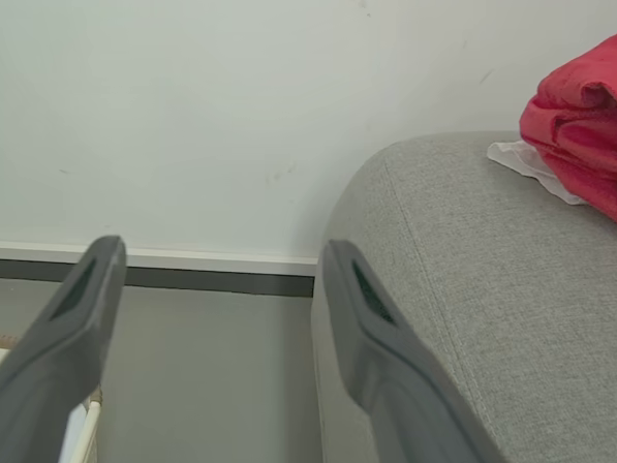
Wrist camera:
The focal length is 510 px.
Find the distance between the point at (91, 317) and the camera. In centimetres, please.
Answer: ~8.1 cm
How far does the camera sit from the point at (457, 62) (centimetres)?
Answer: ~59.0 cm
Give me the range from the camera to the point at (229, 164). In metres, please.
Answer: ~0.646 m
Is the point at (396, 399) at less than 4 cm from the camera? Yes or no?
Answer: No
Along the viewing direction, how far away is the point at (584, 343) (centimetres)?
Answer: ~27.1 cm
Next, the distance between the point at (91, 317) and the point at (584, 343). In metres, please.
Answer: ~0.260 m
